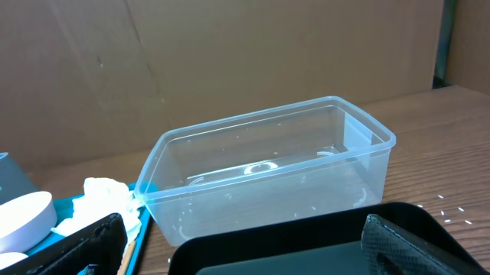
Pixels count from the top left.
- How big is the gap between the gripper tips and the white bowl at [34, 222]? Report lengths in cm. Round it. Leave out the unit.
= 41
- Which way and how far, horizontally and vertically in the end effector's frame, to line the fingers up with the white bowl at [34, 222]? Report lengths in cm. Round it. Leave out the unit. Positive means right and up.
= -31, -19
